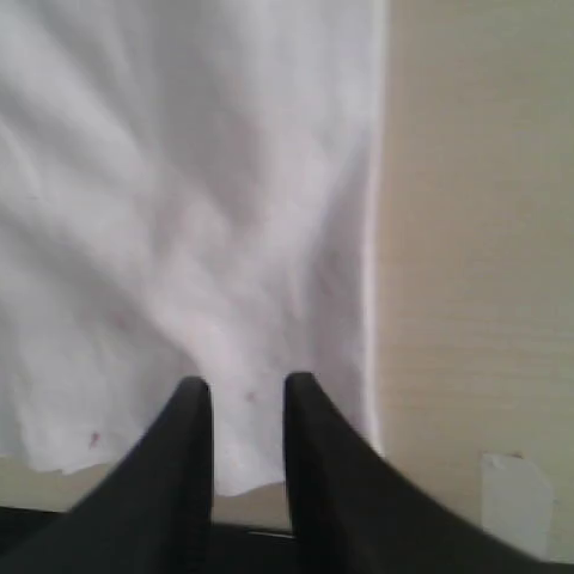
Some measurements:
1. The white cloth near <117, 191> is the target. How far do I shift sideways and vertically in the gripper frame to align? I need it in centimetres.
3.1 left and 3.5 up
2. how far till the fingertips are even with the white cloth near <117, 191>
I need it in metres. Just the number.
0.049
